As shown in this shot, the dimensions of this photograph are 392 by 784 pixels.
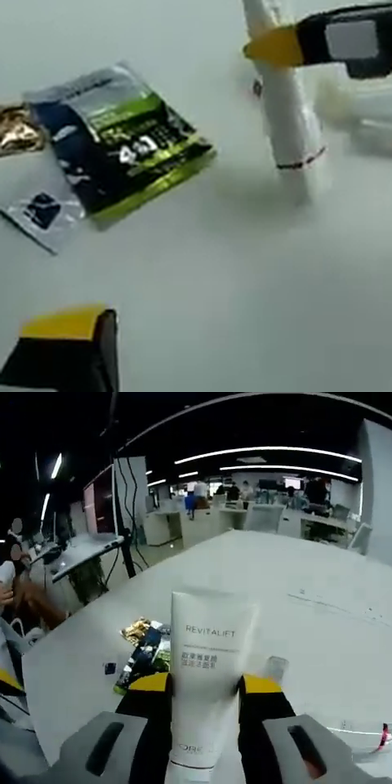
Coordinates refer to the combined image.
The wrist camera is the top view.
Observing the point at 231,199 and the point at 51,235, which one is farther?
the point at 231,199

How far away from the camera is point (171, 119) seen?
13.67 inches

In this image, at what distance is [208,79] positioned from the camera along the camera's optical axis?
0.399 meters

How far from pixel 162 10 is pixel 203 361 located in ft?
1.397

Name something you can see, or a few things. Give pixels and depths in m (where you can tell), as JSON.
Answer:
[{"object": "white tube", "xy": [280, 89], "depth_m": 0.250}, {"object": "small gold foil packet", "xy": [8, 130]}, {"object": "small dark square sample packet", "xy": [38, 214], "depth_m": 0.276}, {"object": "white round bench", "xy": [316, 304], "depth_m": 0.250}]

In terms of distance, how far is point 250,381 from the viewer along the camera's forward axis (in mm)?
216

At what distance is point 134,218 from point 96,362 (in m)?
0.194

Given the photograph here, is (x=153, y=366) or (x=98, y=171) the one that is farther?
(x=98, y=171)

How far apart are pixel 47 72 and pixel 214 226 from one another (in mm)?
239

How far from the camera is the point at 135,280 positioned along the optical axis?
10.04 inches

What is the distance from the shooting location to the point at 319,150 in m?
0.285

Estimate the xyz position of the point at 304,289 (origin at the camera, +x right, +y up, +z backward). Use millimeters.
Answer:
(70, -64, -257)

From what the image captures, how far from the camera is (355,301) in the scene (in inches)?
9.91

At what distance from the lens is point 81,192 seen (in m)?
0.290

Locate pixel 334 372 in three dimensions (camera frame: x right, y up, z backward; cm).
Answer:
(7.5, -11.2, -21.9)

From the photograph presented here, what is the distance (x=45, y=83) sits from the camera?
0.367 m

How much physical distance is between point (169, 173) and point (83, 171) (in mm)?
69

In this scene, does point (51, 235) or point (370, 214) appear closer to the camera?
point (51, 235)
